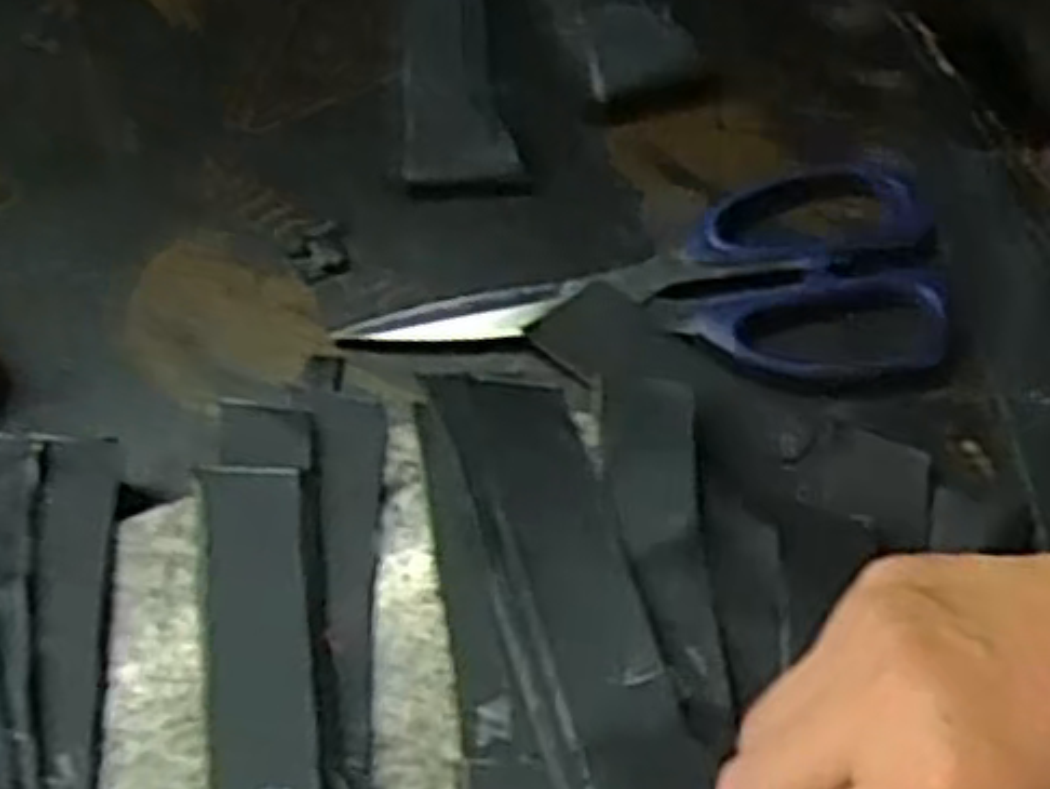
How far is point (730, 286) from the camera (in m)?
0.443
